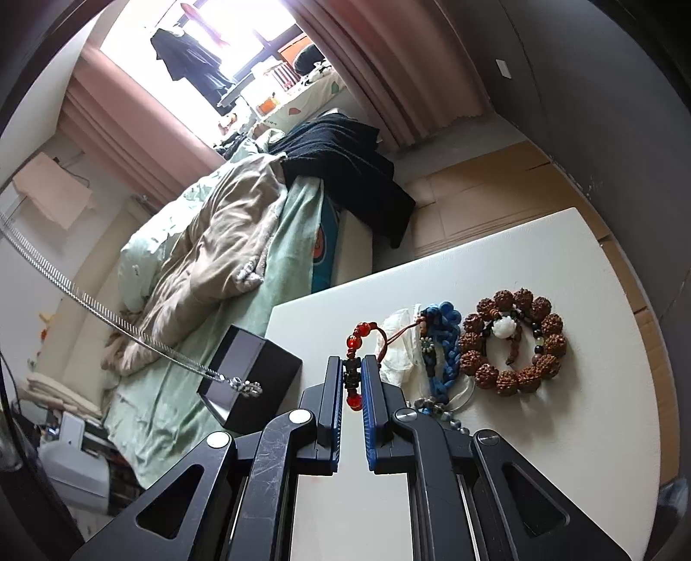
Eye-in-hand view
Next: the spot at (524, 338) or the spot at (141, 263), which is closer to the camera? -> Looks like the spot at (524, 338).
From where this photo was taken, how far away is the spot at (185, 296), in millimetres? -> It's roughly 526 mm from the lens.
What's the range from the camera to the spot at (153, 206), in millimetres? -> It's roughly 1776 mm from the lens.
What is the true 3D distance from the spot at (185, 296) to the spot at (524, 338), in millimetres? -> Approximately 624 mm.
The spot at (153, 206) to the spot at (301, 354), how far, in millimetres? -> 2377 mm or so.
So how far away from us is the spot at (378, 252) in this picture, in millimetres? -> About 1039 mm from the camera.
